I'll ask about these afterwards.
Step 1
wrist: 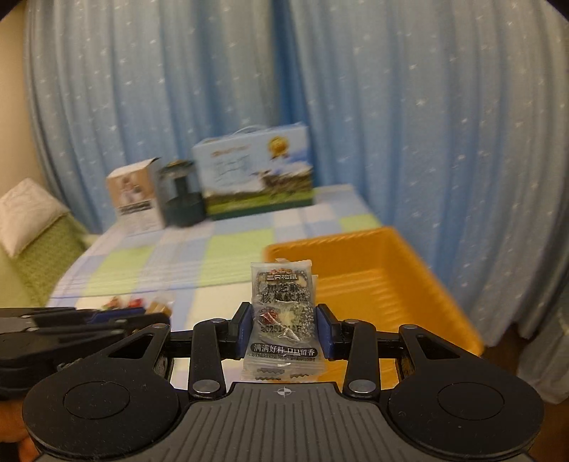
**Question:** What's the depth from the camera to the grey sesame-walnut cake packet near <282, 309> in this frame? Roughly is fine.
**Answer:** 139 mm.

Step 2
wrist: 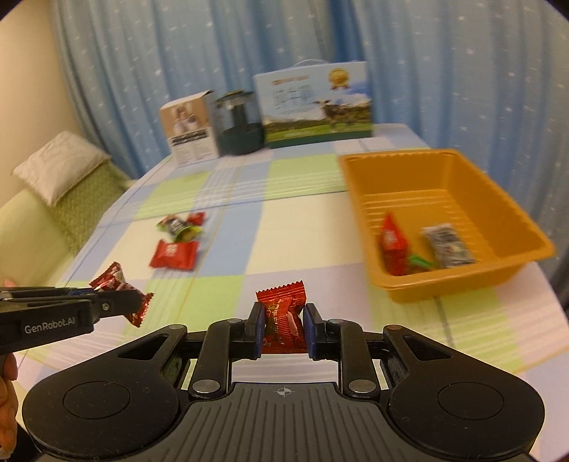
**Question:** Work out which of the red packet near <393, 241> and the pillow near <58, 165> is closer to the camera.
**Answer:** The red packet.

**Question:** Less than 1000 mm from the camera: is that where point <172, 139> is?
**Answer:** Yes.

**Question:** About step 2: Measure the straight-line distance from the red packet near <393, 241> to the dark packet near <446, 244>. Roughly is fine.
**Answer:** 82 mm.

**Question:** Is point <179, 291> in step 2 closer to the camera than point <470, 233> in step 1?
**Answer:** Yes.

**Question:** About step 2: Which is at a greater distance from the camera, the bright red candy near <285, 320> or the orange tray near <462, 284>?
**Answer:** The orange tray.

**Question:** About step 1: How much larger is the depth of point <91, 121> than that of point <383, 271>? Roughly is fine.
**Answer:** 534 mm.

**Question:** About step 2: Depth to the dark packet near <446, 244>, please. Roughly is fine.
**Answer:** 267 mm.

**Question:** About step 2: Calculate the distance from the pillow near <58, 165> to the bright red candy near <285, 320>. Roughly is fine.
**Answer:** 1388 mm.

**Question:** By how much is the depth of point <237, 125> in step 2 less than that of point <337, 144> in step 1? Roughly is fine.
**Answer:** 152 mm.

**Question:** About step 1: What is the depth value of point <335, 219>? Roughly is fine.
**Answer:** 609 mm.

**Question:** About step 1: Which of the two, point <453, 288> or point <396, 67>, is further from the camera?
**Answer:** Point <453, 288>.

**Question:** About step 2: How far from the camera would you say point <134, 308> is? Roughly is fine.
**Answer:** 166 mm.

